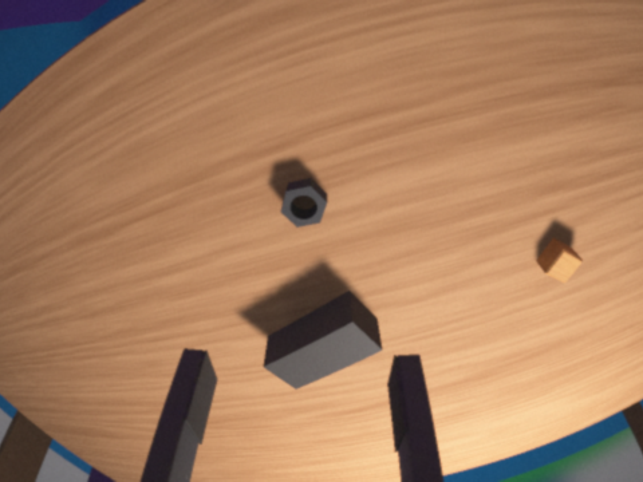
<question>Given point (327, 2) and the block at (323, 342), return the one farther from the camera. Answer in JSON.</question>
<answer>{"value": "block at (323, 342)"}</answer>
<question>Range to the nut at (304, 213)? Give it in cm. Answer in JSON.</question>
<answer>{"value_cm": 22.7}</answer>
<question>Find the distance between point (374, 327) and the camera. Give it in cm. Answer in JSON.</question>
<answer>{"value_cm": 26.9}</answer>
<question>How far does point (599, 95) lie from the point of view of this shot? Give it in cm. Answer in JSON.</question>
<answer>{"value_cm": 18.0}</answer>
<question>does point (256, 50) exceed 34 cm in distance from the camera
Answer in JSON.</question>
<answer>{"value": false}</answer>
